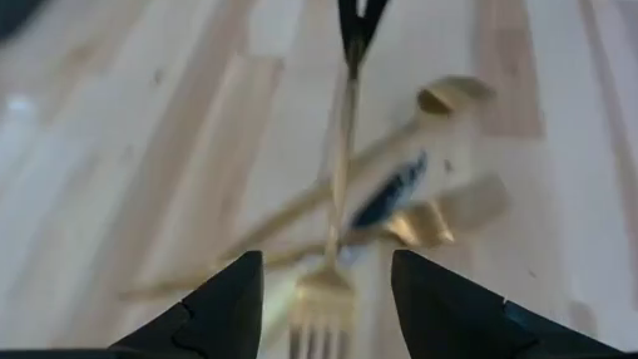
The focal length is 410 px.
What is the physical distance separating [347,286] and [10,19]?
405 millimetres

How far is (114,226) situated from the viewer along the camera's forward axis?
246 mm

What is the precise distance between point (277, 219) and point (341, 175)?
0.160 ft

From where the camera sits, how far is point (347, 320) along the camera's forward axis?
0.203 meters

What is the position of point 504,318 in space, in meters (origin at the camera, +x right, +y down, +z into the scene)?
(0.031, 0.023, 0.069)

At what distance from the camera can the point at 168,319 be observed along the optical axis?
65 mm

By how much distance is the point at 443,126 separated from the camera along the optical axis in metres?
0.270

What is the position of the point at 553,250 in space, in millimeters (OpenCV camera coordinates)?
(121, 37, 217)

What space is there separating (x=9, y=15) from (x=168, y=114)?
8.74 inches

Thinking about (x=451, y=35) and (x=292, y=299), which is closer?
(x=292, y=299)

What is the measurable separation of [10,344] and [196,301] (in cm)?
21.2

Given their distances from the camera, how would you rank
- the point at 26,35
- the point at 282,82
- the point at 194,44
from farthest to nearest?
the point at 26,35, the point at 194,44, the point at 282,82

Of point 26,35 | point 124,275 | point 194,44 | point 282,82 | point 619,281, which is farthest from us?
point 26,35

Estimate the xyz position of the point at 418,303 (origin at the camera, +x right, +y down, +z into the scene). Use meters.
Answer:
(0.022, 0.027, 0.090)

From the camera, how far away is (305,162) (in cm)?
26.2

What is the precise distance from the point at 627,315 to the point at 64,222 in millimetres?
317

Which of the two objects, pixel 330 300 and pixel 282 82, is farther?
pixel 282 82

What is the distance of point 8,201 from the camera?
0.265 m

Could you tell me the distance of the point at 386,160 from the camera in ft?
0.847

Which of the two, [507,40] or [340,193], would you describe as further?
[507,40]

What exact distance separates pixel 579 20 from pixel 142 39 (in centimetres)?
35.1

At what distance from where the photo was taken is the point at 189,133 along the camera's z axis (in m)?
0.286

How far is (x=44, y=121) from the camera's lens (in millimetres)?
308
